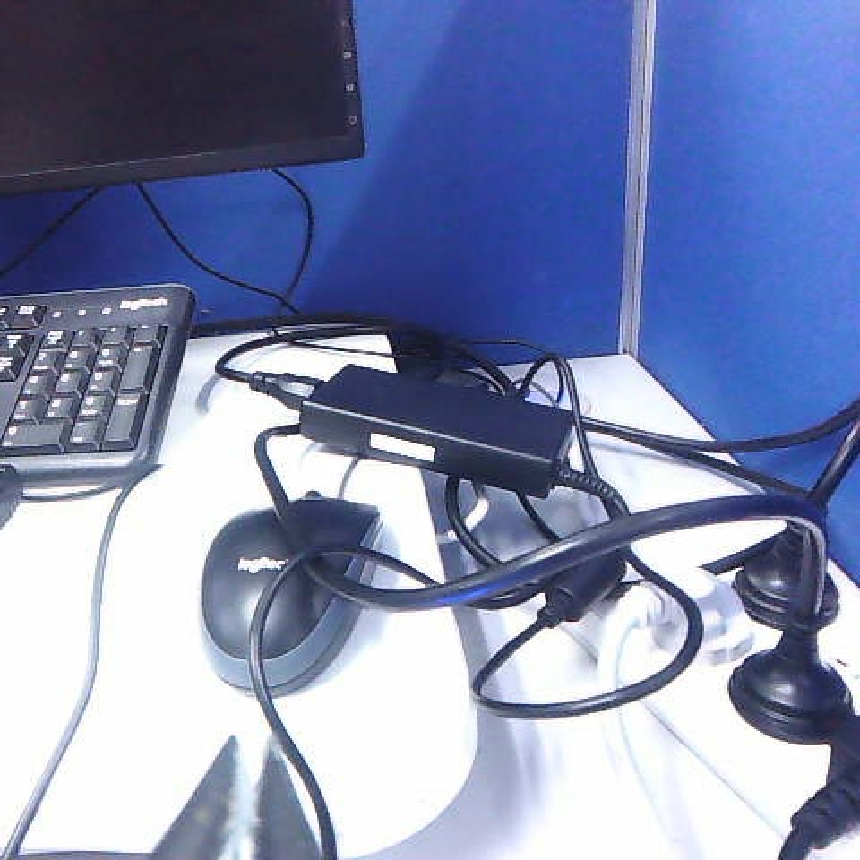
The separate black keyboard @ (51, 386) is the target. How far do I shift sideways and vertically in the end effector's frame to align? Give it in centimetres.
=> 15.3 cm left / 14.0 cm down
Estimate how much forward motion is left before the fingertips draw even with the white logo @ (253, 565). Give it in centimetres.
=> 15.1 cm
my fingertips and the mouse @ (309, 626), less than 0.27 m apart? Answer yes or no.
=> yes
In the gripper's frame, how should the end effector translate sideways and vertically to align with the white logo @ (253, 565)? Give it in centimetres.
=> 1.9 cm left / 10.5 cm down
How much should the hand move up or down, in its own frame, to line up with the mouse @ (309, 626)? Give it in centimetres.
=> 11.2 cm down
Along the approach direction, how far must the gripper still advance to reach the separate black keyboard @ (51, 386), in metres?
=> 0.340 m
